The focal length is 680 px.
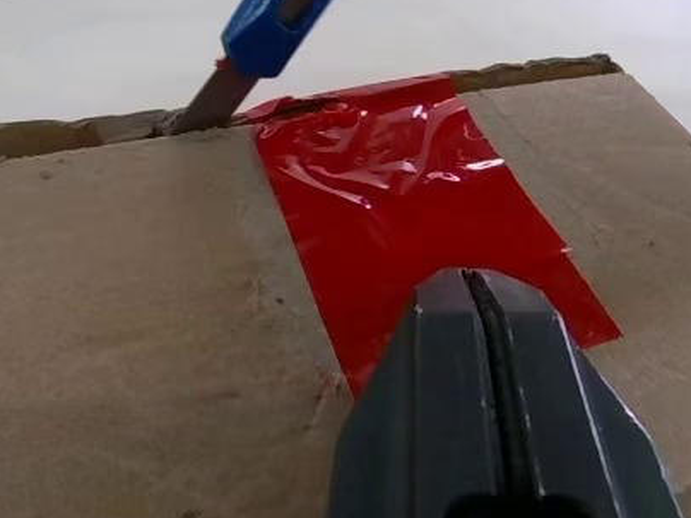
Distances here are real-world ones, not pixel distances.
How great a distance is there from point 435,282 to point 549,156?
2.64 inches

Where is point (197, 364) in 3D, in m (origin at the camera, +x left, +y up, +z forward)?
(0.022, -0.016, 0.104)

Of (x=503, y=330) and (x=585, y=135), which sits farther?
(x=585, y=135)

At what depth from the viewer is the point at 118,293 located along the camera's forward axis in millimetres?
112

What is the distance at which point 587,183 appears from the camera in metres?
0.135

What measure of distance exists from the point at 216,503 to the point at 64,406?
0.027 meters

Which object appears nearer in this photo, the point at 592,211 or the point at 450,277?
the point at 450,277

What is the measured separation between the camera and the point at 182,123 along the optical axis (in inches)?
5.49

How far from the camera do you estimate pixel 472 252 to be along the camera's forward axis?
120 millimetres

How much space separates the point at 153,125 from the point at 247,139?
0.81 inches

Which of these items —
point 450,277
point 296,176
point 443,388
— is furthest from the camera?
point 296,176

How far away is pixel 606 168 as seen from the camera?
0.455ft

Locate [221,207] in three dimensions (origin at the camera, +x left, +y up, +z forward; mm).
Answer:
(22, 9, 123)

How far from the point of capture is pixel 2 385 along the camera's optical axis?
0.102 m

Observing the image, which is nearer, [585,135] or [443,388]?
[443,388]

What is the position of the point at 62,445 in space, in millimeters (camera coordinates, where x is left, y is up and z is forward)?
(38, -25, 95)

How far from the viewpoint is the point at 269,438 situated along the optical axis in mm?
95

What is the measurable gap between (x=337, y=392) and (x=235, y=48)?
0.228 feet

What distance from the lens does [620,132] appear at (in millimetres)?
147

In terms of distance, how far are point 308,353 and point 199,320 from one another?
0.018 m

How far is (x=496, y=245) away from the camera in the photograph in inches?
4.79

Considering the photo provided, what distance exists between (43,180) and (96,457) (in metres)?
0.059

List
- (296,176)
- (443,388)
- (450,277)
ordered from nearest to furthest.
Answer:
(443,388) → (450,277) → (296,176)
